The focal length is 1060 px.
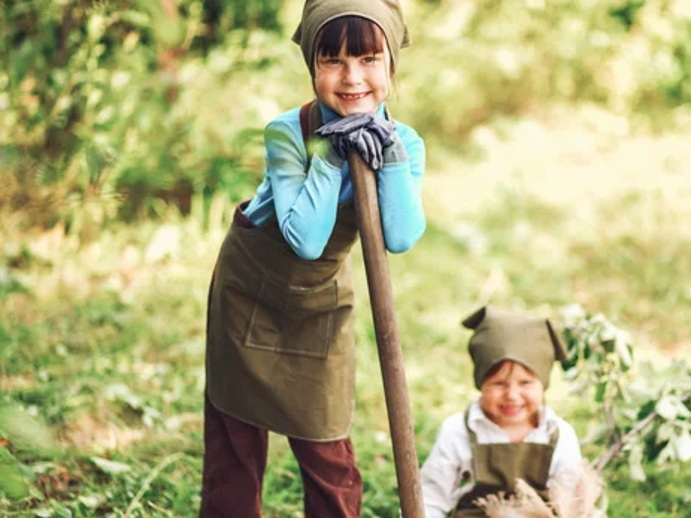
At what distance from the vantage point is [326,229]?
228cm

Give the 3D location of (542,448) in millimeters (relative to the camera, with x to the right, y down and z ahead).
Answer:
(542, 522, 2885)

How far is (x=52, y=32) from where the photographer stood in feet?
14.6

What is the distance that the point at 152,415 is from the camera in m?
3.61

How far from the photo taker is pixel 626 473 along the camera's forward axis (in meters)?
3.42

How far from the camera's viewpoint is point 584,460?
2.92 metres

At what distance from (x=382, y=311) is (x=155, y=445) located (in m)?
1.47

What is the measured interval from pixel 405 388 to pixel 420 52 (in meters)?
5.02

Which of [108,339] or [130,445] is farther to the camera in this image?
[108,339]

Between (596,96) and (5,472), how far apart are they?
7198 mm

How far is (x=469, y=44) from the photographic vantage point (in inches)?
280

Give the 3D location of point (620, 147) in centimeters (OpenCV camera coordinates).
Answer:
(187, -76, 716)

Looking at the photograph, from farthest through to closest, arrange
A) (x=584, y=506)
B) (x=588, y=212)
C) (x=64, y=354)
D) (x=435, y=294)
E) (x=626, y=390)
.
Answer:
(x=588, y=212)
(x=435, y=294)
(x=64, y=354)
(x=626, y=390)
(x=584, y=506)

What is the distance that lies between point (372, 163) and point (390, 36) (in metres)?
0.29

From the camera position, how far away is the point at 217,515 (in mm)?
2674

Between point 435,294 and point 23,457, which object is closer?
point 23,457

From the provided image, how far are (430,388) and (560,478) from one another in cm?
128

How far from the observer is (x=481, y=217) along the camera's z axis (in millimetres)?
6026

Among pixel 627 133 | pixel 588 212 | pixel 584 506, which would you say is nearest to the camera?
pixel 584 506

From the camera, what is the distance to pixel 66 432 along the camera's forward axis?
347 cm

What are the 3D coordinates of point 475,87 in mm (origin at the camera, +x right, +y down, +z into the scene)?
(939, -1241, 7630)

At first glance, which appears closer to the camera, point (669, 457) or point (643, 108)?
point (669, 457)

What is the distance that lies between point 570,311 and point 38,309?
2.22 m
